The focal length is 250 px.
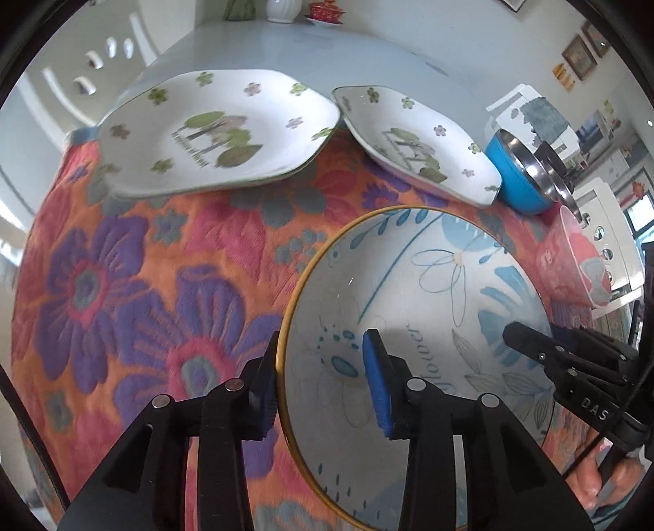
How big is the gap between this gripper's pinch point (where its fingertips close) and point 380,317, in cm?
3.5

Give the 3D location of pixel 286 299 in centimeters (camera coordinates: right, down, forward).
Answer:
(-2.1, 1.5, 13.8)

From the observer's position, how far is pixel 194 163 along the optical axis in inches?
5.99

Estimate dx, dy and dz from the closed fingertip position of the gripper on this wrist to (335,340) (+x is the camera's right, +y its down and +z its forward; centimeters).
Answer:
(0.6, -0.1, -0.9)

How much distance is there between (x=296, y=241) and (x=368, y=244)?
44mm

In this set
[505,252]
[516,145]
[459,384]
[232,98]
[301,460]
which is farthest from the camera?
[516,145]

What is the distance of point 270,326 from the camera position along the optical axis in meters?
0.13

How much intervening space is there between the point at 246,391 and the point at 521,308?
0.19 metres

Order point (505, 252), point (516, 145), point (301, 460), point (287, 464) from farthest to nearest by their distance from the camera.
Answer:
point (516, 145)
point (505, 252)
point (287, 464)
point (301, 460)

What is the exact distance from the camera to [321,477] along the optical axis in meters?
0.07

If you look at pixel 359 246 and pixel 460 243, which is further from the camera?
pixel 460 243

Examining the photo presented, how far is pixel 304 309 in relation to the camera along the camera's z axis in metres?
0.11

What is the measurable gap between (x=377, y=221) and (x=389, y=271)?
3.1 cm

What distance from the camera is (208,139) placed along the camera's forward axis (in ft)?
0.54

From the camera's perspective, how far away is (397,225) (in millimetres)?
147

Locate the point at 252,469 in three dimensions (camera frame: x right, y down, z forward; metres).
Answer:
(-0.037, 0.102, 0.096)

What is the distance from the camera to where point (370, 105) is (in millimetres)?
232

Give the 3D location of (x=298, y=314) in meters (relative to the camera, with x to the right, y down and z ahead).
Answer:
(-0.011, 0.018, 0.106)

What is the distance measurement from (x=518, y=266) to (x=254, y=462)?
218 millimetres

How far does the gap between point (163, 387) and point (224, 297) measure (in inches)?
2.42

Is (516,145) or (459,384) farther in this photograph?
(516,145)

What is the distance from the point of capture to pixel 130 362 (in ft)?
0.32

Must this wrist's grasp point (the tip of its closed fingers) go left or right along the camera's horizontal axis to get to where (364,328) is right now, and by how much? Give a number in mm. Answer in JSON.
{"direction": "right", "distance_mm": 22}

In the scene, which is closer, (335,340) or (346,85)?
(335,340)

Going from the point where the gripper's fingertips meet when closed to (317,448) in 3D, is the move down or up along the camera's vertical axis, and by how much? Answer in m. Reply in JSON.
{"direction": "down", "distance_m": 0.038}

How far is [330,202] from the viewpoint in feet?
0.56

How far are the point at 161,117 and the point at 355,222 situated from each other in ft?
0.65
